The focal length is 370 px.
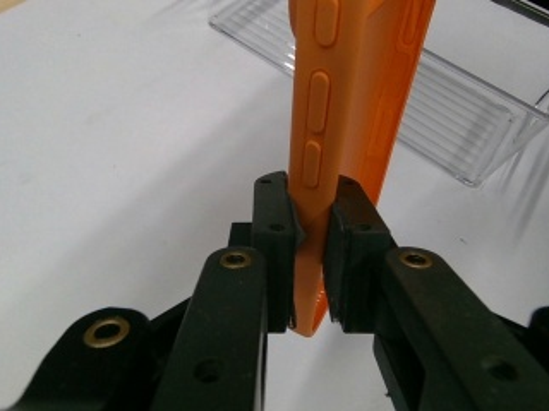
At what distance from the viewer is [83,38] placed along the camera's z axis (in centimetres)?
29.2

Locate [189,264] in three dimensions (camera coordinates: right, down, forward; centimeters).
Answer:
(-4.8, 3.4, 21.3)

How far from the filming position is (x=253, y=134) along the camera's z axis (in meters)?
0.262

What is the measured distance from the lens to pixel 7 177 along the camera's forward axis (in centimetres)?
22.8

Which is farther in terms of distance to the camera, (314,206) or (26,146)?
(26,146)

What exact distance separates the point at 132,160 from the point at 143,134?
0.022m

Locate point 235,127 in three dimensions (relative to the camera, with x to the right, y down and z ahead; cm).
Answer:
(-2.7, -5.5, 26.4)

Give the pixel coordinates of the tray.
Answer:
[472, 95]

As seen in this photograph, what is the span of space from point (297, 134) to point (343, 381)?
15.3 centimetres

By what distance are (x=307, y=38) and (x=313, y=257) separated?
5.7 centimetres

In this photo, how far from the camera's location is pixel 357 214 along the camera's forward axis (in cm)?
8.9

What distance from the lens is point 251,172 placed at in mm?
247

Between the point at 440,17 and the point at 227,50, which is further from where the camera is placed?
the point at 440,17

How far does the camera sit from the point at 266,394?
0.606ft

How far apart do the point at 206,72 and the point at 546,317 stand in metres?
0.274

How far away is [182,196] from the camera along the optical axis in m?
0.234

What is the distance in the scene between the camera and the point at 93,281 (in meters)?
0.203

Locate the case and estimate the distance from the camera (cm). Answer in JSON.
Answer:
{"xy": [345, 103], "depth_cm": 7.8}

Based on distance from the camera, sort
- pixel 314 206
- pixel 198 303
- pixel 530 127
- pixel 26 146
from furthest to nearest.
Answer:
pixel 26 146, pixel 530 127, pixel 314 206, pixel 198 303
